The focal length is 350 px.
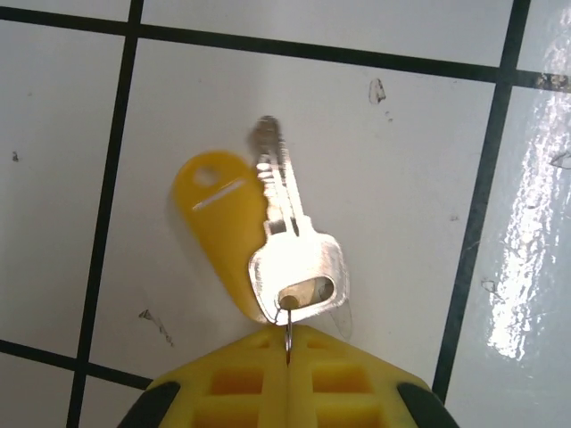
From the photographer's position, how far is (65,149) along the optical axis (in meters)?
0.103

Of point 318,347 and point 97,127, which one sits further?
point 97,127

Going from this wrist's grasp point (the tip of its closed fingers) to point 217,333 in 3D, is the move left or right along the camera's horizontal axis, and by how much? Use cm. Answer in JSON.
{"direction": "left", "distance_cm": 2.0}

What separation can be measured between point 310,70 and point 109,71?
58mm

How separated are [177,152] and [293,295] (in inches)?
1.98

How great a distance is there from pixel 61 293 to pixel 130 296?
2.3cm

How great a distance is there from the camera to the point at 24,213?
0.105 meters

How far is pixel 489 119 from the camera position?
0.087 meters

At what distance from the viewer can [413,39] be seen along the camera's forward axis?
8.9 centimetres

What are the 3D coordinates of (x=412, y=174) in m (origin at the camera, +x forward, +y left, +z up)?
(0.090, -0.033, 0.011)

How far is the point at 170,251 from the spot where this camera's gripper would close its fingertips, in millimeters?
41

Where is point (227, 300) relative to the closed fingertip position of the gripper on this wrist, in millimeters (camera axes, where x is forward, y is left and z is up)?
(4, 17, 11)

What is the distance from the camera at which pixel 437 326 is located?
90mm

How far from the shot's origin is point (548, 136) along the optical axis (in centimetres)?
8.5

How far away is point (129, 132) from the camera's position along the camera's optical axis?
0.327ft

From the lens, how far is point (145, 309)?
10.1 cm

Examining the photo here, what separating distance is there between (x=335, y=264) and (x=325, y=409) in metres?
0.040

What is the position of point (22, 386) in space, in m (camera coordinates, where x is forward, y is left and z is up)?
(0.107, 0.080, -0.052)

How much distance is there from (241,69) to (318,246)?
0.169 ft

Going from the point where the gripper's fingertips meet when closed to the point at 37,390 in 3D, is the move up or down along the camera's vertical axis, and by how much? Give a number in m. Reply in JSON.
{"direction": "down", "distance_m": 0.019}

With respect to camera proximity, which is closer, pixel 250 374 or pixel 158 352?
pixel 250 374

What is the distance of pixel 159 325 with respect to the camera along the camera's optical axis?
0.100 metres

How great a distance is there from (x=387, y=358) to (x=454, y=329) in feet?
0.061

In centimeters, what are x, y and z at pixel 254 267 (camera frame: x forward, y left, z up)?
(9.4, 0.8, -1.4)
